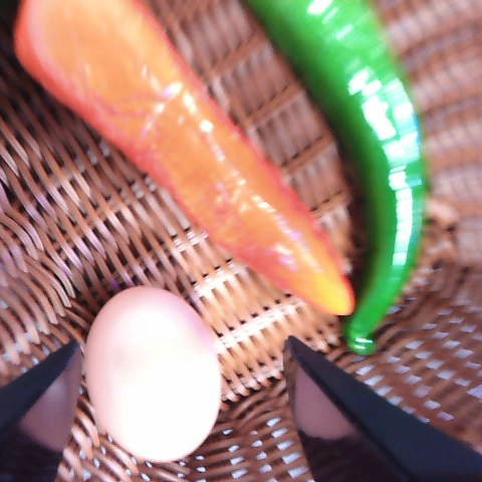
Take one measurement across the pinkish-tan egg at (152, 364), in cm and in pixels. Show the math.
True span ~ 5.4 cm
Edge pixels: (152, 288), (152, 461)
Apparent span = 461 - 288 = 173 px
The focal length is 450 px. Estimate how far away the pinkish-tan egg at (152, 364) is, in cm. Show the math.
Distance = focal length * true span / apparent span = 450 * 5.4 / 173 = 14.0 cm
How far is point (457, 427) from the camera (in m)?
0.139
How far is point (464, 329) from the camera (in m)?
0.164
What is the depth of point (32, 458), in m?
0.091
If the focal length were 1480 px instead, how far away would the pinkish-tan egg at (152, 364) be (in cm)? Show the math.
Distance = focal length * true span / apparent span = 1480 * 5.4 / 173 = 46.2 cm
